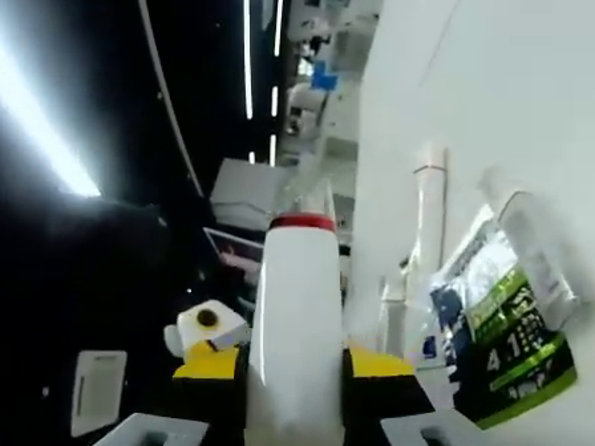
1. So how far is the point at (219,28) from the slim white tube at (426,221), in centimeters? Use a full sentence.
The estimated distance from the slim white tube at (426,221) to the point at (219,28) is 463.2 centimeters.
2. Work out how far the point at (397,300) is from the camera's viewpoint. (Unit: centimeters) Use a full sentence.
The point at (397,300) lies at roughly 33.0 centimeters from the camera.
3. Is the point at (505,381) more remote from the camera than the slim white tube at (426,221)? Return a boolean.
false
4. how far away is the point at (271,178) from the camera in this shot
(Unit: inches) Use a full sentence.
The range from the camera to the point at (271,178) is 183.7 inches.
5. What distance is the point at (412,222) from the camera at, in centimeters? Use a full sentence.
The point at (412,222) appears at a camera distance of 36.3 centimeters.
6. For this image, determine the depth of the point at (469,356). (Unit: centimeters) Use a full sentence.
In this image, the depth of the point at (469,356) is roughly 17.2 centimeters.
